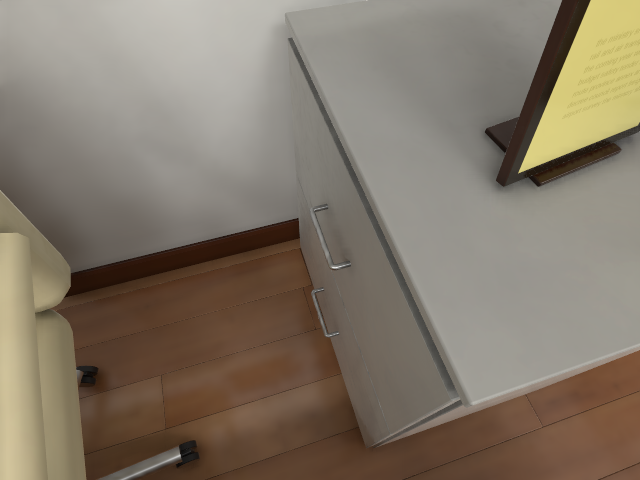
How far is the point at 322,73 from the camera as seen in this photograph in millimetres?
549

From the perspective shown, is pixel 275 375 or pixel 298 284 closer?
pixel 275 375

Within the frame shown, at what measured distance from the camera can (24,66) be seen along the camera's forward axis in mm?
626

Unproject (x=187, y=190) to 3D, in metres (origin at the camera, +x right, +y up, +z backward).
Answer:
(-0.335, 0.125, -0.971)

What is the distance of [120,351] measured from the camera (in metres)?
1.090

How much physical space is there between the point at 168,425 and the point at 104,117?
75.9 cm

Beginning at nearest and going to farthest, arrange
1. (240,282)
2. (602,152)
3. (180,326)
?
1. (602,152)
2. (180,326)
3. (240,282)

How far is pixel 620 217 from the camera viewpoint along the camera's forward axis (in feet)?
1.385

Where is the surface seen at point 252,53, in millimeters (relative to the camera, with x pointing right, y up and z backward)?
(-127, 351, -723)

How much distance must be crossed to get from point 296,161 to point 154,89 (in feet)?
1.068

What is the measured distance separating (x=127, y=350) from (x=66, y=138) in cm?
61.7

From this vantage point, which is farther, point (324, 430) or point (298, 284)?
point (298, 284)

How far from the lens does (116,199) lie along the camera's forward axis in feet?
3.035

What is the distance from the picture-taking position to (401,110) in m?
0.510

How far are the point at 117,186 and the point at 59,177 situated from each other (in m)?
0.112

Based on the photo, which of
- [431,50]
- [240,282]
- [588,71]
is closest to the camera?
[588,71]

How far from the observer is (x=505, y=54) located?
0.578 meters

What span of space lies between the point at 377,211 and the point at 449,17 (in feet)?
1.371

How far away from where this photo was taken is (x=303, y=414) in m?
1.010

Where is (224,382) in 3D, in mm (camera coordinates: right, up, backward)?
(-261, -389, -1049)

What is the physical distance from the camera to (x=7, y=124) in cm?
69.7

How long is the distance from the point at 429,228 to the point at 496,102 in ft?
0.783

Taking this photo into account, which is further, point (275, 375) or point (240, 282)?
point (240, 282)
